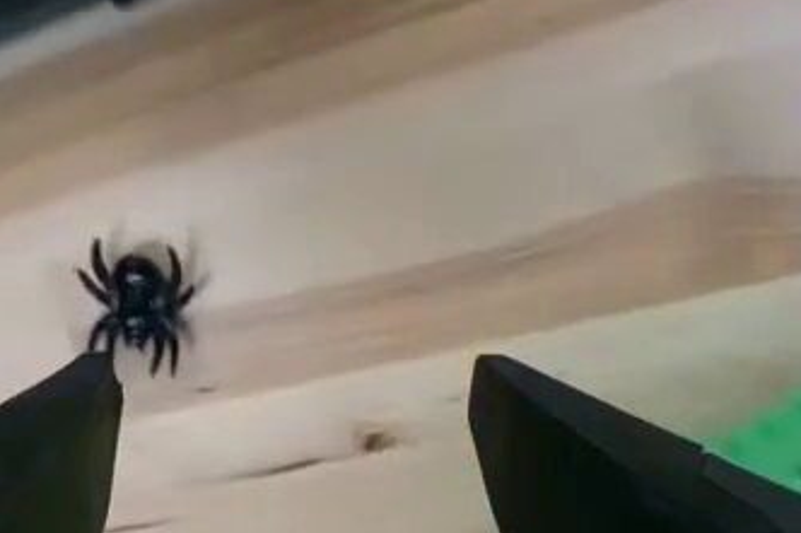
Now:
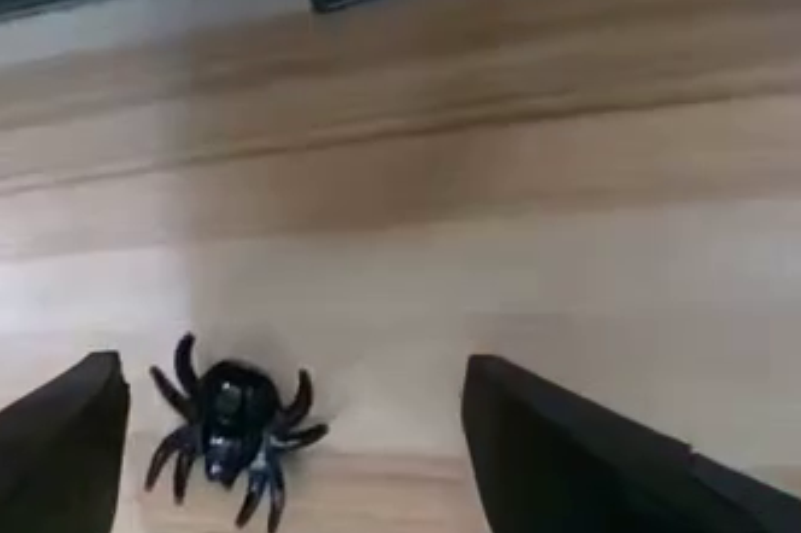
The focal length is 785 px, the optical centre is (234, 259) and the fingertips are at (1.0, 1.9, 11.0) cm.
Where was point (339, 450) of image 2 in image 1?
[213, 307]
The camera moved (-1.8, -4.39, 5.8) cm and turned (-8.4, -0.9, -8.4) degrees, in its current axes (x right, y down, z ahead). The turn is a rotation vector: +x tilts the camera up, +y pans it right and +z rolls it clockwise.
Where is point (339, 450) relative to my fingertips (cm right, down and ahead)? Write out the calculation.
Match in image 1: (213, 307)
Lens distortion: small
Corrected for the turn = (213, 307) rotated by (8.4, 0.9, 8.4) degrees = (227, 189)
Parallax in y = 189 - 450 = -261 px
Pixels from centre = 189 - 259 = -70 px
Depth = (focal length × move down - pixels from centre × move ahead) / parallax = (785 × (-4.39) - (-70) × 5.8) / (-261) = (-3446.15 - (-406)) / (-261) = -3040.15 / (-261) = 11.6 cm
Right of the camera = (x - centre x) × depth / focal length = (339 - 234) × 11.6 / 785 = 1.6 cm
Down from the camera = (y - centre y) × depth / focal length = (450 - 259) × 11.6 / 785 = 2.8 cm
From the fingertips = (right, down, depth) - fingertips = (1.6, 2.8, 11.6) - (1.0, 1.9, 11.0) = (0.6, 0.9, 0.6) cm
Between the fingers? maybe
